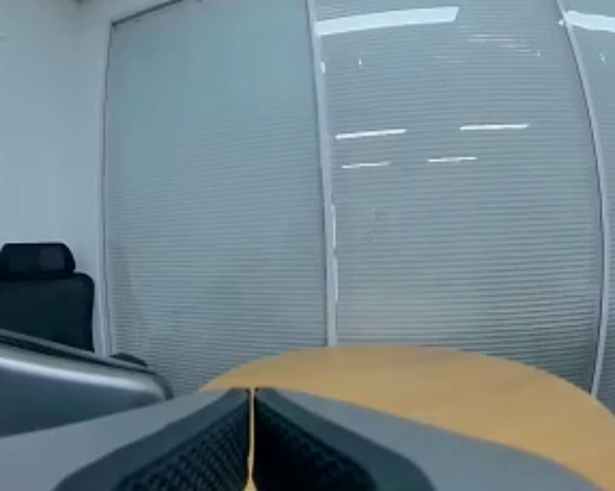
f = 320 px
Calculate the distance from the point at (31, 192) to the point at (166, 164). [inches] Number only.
27.3
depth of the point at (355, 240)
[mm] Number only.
1243
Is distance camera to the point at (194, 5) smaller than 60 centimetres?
No
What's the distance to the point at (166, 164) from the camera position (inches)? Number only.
51.9
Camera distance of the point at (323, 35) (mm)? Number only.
1208
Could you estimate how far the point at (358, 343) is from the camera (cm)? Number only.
125.9
